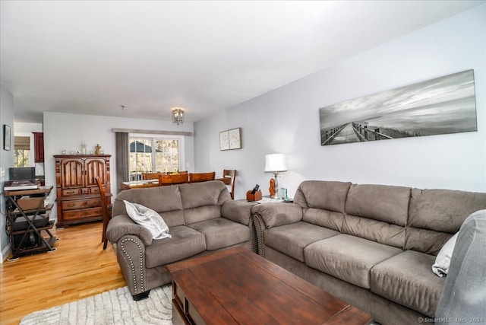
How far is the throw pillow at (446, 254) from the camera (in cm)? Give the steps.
Opposite edges: (455, 233), (443, 277)
Real size ≈ 28.7 cm
Size in pixels = √((455 - 443)² + (277 - 233)²) = 46 px
Focal length ≈ 240 px
Distance = focal length × real size / size in pixels = 240 × 28.7 / 46 = 149.7 cm
